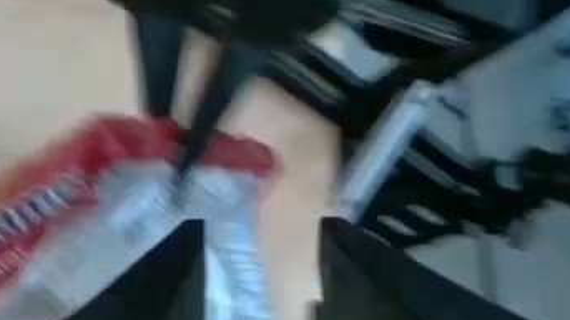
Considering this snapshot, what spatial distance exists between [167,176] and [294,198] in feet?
1.120

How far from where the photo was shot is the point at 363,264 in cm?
8.6

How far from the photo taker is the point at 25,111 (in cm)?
34.2

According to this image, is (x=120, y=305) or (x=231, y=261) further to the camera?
(x=231, y=261)

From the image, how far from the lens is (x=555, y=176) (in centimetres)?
64.7

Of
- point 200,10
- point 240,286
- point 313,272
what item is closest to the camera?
point 200,10

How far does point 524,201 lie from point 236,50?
0.603m

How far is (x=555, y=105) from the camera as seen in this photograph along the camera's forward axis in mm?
4131

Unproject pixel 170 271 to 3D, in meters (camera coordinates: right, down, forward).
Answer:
(-0.017, 0.017, 0.080)

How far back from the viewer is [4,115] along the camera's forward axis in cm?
32.9

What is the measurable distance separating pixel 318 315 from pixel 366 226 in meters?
0.282

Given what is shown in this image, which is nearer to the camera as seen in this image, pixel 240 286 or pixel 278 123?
pixel 240 286

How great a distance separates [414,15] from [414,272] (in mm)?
113

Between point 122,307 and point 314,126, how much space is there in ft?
1.648

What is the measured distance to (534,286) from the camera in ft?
9.068

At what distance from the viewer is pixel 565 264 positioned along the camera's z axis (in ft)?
10.237

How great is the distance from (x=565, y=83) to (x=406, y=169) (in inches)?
170.38

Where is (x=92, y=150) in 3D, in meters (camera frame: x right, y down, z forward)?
(-0.055, -0.003, 0.147)

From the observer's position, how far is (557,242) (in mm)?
3168

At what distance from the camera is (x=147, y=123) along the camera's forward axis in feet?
0.506

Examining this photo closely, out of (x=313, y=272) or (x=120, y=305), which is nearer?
(x=120, y=305)

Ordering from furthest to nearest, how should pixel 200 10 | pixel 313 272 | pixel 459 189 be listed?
pixel 459 189 → pixel 313 272 → pixel 200 10

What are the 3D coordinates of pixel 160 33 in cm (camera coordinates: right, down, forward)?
(-3.7, -3.7, 15.4)
